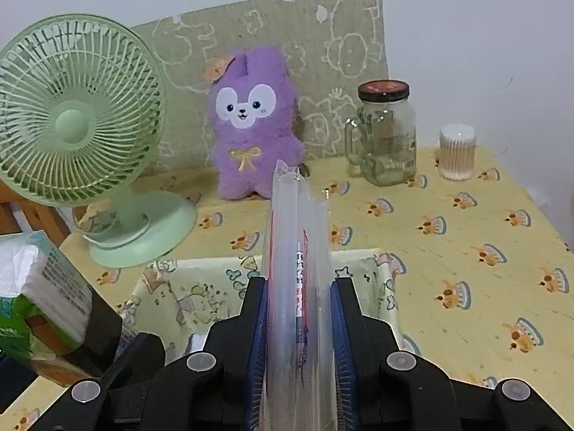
Q: Is the purple plush rabbit @ (252, 99) skinnier than 20 centimetres? Answer yes or no.
A: yes
Q: Is the purple plush rabbit @ (252, 99) to the right of the green fan @ (72, 94) or to the left of it, in the image?
A: right
Q: Would carrying the purple plush rabbit @ (252, 99) to the green fan @ (72, 94) move it farther from the camera or closer to the camera?
A: closer
